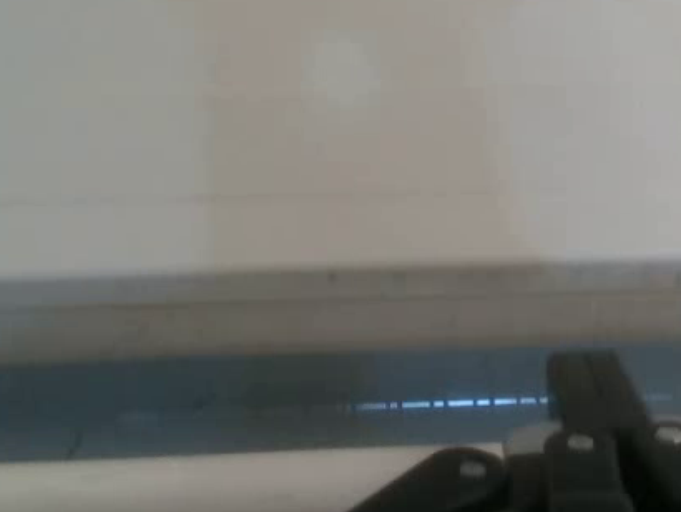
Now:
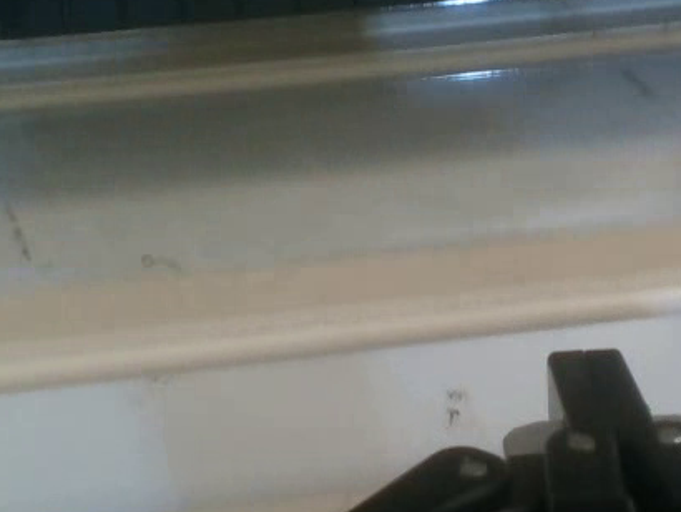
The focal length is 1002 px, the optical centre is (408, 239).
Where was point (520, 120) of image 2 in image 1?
out of view
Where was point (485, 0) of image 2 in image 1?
hidden
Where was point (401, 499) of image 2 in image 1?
on the gripper
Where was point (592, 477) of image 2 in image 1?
on the gripper
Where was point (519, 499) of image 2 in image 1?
on the gripper
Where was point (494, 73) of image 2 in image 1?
out of view
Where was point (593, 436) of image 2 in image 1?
on the gripper
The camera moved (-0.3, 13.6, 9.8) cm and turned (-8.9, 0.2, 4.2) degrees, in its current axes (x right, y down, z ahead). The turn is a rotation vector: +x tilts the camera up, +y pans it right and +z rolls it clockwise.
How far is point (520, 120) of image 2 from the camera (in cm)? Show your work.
Same point in image 1: out of view, so can't triangulate
Depth by eye ≈ 43.1 cm
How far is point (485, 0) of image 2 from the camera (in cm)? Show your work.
Same point in image 1: hidden, so can't triangulate
Depth by eye ≈ 44.1 cm
